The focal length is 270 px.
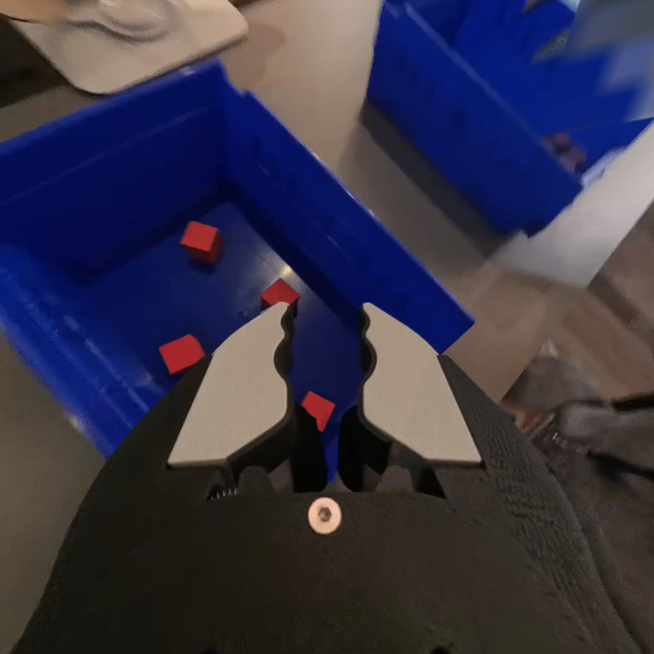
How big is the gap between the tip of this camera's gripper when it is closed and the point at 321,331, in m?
0.13

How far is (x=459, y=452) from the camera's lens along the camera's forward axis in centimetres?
6.4

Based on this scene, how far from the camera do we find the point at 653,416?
31.4 cm

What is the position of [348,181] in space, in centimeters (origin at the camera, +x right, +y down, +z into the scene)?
(2.5, -17.4, 32.8)

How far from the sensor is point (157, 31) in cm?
32.3

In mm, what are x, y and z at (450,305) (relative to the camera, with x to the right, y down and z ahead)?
(88, -15, 196)

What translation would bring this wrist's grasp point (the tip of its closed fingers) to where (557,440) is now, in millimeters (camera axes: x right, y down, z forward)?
(277, 146, 186)

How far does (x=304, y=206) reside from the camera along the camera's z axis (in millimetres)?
244

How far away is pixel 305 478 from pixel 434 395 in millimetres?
196

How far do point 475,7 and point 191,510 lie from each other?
60.8 cm

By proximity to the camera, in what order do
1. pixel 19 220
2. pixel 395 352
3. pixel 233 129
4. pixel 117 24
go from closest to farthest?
pixel 395 352, pixel 19 220, pixel 233 129, pixel 117 24

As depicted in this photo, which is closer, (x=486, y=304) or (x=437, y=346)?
(x=437, y=346)

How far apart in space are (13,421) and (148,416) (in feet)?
0.82

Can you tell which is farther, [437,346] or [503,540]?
[437,346]

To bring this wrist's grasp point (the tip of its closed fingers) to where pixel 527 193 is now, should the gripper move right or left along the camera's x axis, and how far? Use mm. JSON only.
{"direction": "right", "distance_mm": 209}

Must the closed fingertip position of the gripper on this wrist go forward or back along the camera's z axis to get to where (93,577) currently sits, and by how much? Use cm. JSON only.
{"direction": "back", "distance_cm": 9.8}

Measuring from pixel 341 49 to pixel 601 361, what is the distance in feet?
5.00

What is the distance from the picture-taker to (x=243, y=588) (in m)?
0.04

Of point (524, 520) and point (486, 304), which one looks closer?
point (524, 520)

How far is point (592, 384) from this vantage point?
448mm

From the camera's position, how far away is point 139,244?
265mm

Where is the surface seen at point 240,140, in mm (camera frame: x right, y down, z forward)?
(-79, -169, 249)

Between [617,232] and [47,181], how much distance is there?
62.8 cm

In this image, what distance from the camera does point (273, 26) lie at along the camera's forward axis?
0.37 m

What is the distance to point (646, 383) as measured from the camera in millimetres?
1206

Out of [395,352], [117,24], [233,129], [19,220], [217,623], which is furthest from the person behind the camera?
[117,24]

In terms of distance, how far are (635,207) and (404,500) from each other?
0.60 m
